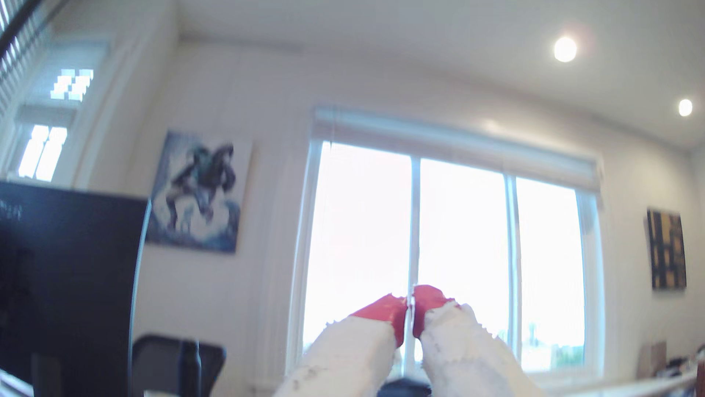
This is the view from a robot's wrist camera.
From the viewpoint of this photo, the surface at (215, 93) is 154 cm away.
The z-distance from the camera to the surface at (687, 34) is 121 cm.
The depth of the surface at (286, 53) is 168 cm.
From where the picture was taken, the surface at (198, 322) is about 121 cm away.
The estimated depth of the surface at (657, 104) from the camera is 166 cm.
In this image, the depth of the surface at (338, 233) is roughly 148 cm.
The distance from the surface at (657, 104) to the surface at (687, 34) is 50 cm.
